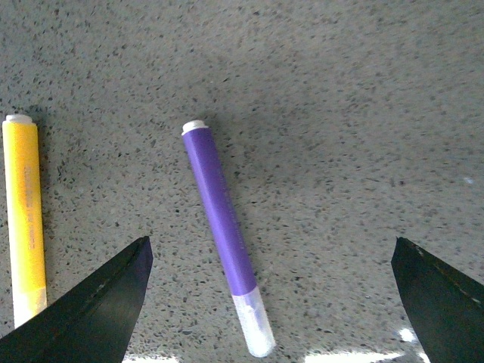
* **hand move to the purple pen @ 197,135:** 3.2 centimetres to the left, 1.3 centimetres up, 7.2 centimetres forward
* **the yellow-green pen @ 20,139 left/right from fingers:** 12.6 centimetres to the left
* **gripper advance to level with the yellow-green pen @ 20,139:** 7.2 centimetres
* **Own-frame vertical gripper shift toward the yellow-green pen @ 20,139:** up
